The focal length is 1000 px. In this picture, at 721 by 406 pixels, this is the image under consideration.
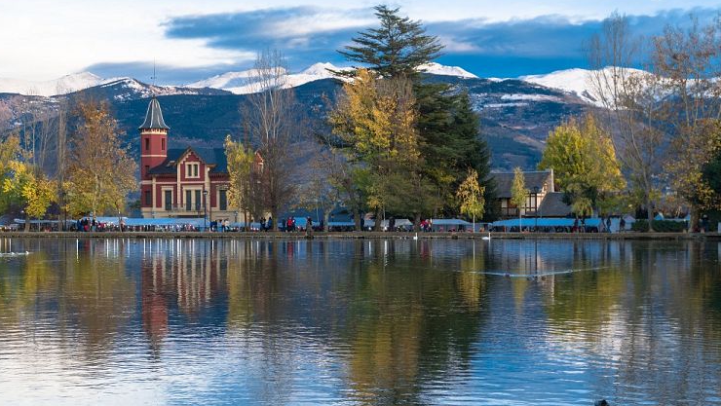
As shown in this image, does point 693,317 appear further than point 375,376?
Yes

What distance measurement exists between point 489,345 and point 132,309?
11164 millimetres

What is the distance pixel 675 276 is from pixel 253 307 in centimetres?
1929

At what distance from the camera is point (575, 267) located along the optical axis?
45.0 m

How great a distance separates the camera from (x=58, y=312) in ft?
88.1

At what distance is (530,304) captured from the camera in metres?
28.6

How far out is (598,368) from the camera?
1810 cm

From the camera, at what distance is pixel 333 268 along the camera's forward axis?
4500cm

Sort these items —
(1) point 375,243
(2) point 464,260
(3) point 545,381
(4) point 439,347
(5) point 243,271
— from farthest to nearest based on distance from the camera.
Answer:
1. (1) point 375,243
2. (2) point 464,260
3. (5) point 243,271
4. (4) point 439,347
5. (3) point 545,381

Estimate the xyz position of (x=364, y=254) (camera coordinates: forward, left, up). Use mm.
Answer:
(57870, -255, -2997)

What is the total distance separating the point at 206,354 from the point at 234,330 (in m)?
3.52

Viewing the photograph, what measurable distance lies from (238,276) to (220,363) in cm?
2151

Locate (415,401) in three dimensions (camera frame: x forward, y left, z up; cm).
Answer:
(1551, -85, -309)

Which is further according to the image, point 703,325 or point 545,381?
point 703,325

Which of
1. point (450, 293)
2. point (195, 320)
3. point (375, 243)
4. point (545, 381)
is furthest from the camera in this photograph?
point (375, 243)

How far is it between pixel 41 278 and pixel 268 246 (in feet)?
109

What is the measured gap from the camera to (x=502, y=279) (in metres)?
37.3

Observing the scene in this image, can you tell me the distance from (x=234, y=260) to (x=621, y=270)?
65.9ft

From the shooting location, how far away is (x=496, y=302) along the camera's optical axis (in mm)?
29131

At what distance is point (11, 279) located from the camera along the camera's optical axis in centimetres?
3820

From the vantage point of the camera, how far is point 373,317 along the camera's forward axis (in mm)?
25520

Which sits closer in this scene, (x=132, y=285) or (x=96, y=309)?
(x=96, y=309)

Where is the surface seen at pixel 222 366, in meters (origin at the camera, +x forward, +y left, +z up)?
(18.31, 2.53, -3.00)
